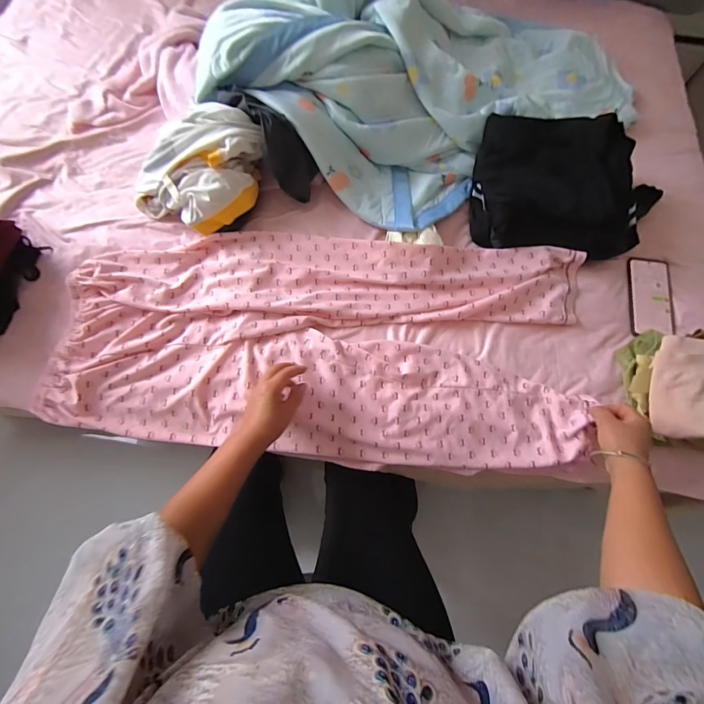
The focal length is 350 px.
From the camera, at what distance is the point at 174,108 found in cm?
74.3

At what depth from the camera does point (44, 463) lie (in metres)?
1.29

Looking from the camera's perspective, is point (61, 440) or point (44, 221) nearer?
point (44, 221)

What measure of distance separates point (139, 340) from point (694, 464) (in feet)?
3.09

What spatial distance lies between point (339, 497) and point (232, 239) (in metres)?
0.52

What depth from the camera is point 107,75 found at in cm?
82.9

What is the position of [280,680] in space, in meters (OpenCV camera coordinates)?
(-0.050, 0.231, 0.248)

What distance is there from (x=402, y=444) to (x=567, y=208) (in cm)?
51.5

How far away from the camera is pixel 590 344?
0.65 meters

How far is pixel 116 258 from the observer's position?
0.64 metres

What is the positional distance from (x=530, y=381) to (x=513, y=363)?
0.04m

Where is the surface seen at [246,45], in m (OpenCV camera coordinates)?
(-0.184, -0.533, 0.615)

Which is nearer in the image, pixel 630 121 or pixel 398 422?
pixel 398 422

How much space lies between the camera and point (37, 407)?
0.59 m

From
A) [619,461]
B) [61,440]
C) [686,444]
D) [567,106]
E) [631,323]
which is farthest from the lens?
[61,440]

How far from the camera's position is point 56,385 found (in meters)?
0.59

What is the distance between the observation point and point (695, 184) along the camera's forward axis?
0.78m

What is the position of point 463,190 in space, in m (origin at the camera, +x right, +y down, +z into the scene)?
(0.230, -0.333, 0.731)

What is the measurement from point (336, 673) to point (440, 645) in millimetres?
181

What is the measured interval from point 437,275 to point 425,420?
0.27 meters

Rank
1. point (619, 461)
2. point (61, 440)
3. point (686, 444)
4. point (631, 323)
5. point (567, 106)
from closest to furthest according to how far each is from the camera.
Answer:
point (619, 461) → point (686, 444) → point (631, 323) → point (567, 106) → point (61, 440)

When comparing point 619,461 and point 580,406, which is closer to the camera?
point 619,461

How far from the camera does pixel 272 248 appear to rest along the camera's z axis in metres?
0.68
